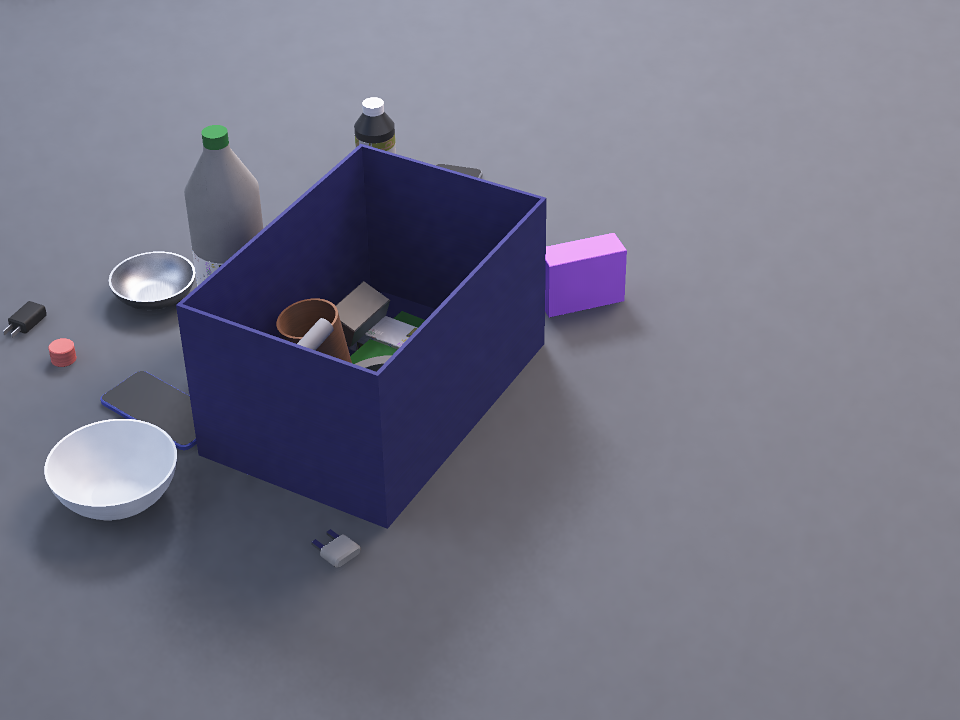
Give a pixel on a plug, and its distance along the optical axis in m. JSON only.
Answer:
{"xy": [337, 549], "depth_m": 1.905}

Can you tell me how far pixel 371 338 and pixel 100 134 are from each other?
0.70 metres

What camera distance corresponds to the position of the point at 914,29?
112.02 inches

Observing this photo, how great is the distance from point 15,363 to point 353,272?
1.441 ft

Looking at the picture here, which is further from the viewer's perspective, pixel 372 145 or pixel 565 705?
pixel 372 145

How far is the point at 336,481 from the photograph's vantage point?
1.95 meters

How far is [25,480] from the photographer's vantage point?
6.625 feet

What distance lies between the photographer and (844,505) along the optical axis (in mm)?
1970

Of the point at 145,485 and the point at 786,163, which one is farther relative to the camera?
the point at 786,163

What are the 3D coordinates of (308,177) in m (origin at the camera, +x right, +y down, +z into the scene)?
(-0.247, -0.263, 2.519)

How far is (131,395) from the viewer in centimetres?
212.5

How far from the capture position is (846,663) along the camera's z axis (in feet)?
5.86

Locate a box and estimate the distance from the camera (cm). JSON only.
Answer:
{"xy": [584, 274], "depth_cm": 222.6}

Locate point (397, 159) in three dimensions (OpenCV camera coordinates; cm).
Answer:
(-10.1, -24.7, 214.8)

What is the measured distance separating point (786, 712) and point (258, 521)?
0.62 metres

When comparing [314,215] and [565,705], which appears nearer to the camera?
[565,705]

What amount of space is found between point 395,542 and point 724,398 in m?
0.46

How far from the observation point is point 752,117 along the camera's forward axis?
2635 mm

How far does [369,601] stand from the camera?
1.86 metres
